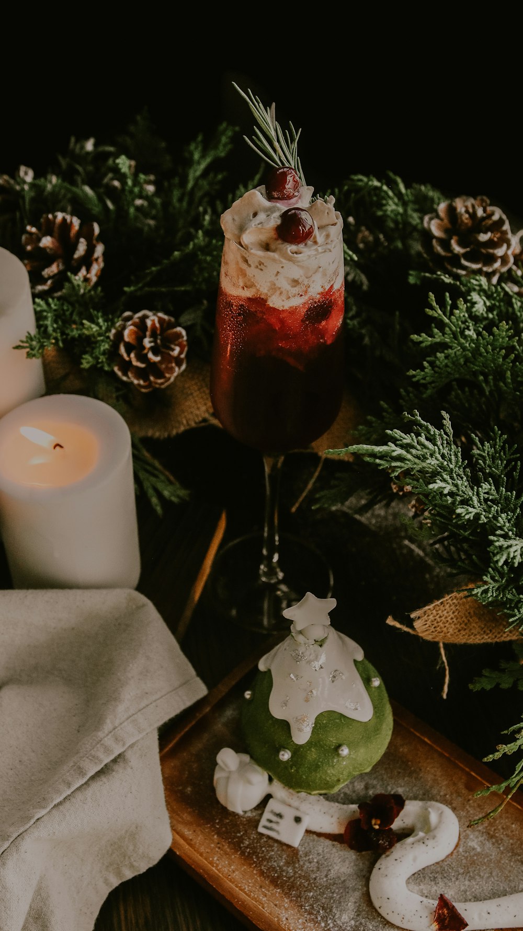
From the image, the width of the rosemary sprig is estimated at 21mm.
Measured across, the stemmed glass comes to 55mm.
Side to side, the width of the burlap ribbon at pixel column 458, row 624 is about 57mm.
